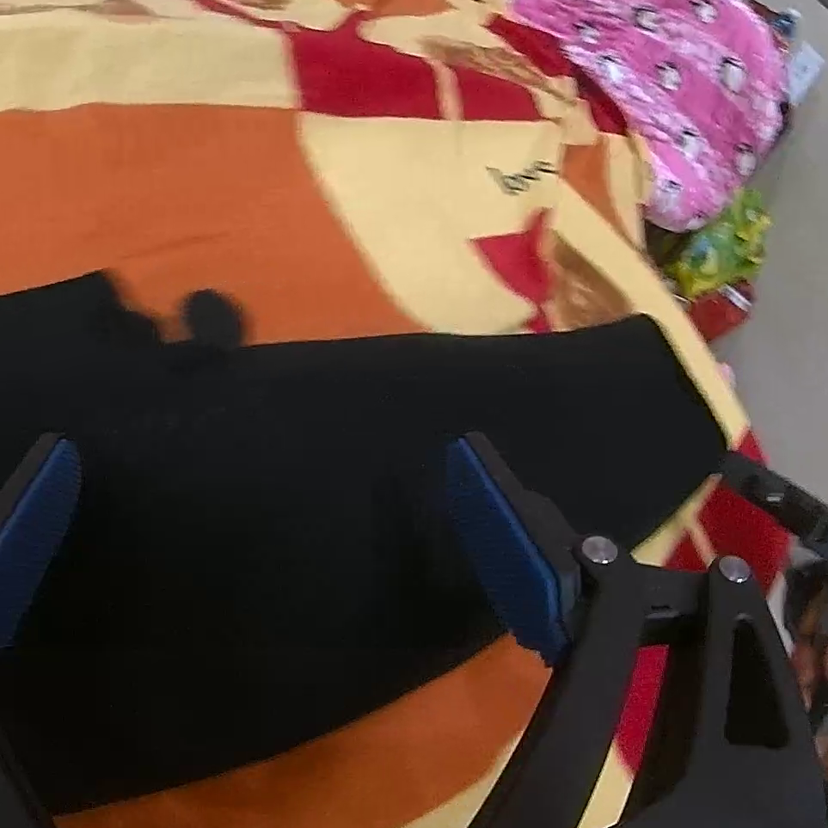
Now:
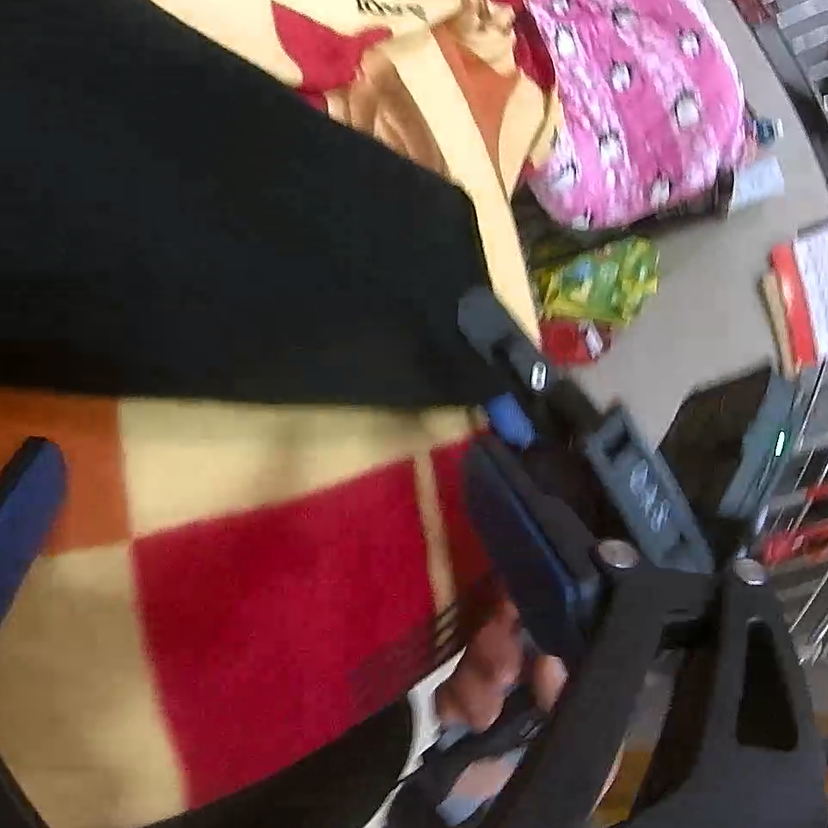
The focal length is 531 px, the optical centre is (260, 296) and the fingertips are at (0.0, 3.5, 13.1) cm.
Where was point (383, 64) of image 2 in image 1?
[553, 240]
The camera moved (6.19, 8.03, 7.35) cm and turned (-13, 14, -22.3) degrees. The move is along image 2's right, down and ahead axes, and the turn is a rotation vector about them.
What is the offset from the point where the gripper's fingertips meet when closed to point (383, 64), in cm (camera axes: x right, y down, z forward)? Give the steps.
Match in image 1: (553, 240)
Lens distortion: too large to triangulate
Depth by eye ~ 27.2 cm
Right of the camera ~ 6.9 cm
Down from the camera ~ -13.0 cm
From the fingertips = (right, down, depth) - fingertips = (6.9, -13.0, 27.2) - (0.0, 3.5, 13.1) = (6.9, -16.5, 14.1) cm
Between the fingers? no
